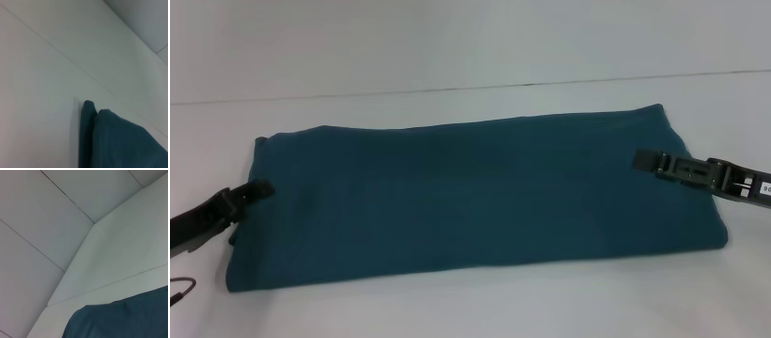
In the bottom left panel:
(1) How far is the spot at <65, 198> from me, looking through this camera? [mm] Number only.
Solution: 1233
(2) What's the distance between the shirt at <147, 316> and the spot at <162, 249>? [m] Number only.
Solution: 0.188
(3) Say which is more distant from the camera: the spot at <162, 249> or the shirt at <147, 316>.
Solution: spot at <162, 249>
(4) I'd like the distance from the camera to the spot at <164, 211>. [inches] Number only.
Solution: 25.9
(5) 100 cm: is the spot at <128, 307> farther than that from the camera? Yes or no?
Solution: no
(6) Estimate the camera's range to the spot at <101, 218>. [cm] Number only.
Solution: 125.9
